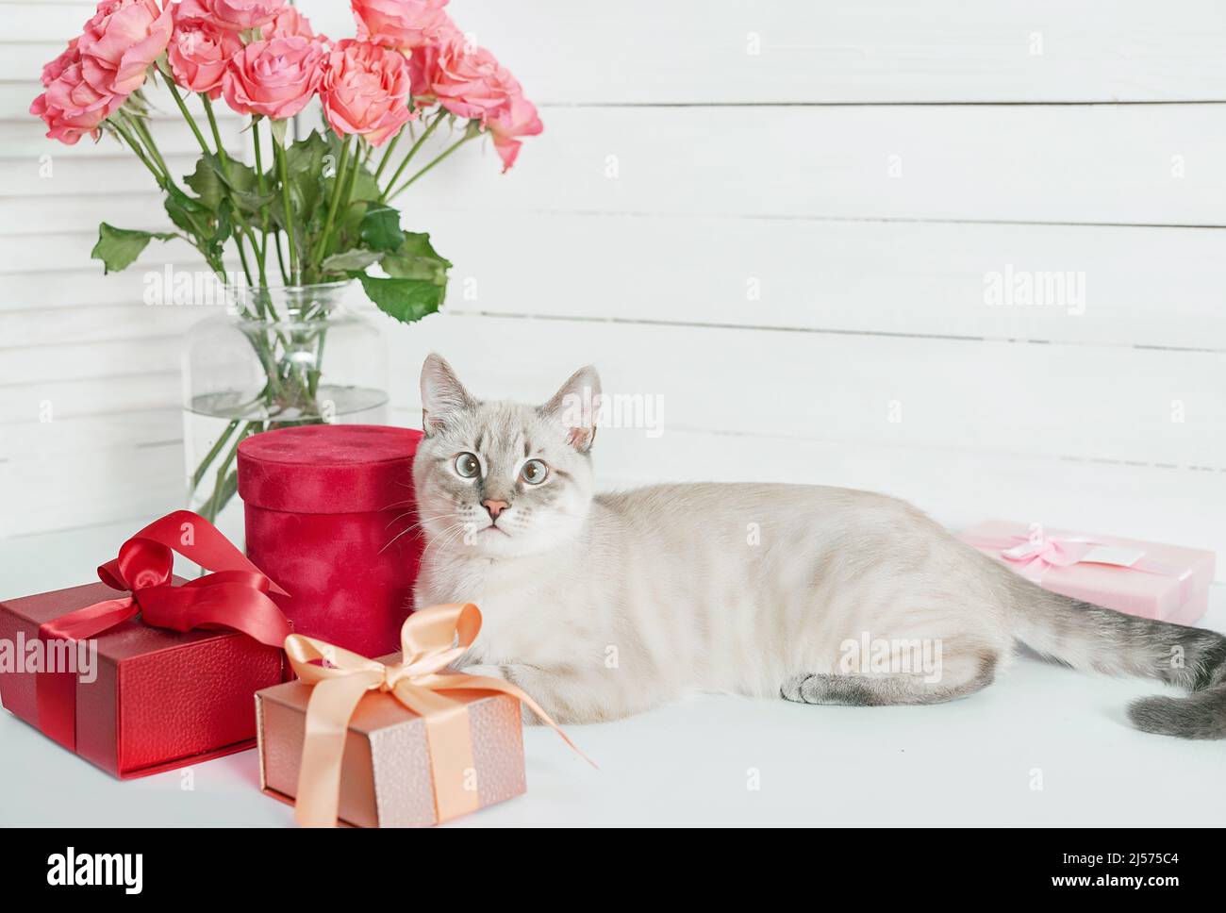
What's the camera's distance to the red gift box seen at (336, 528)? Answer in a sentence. I'd say 1.3 metres.
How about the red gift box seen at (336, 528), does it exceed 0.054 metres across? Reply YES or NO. YES
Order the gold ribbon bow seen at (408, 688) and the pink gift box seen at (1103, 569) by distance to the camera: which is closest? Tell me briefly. The gold ribbon bow, by the look of it.
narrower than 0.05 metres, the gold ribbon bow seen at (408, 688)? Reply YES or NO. NO
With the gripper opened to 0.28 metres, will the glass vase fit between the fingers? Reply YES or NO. YES
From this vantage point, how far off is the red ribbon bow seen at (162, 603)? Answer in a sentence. It's about 1.2 metres away.
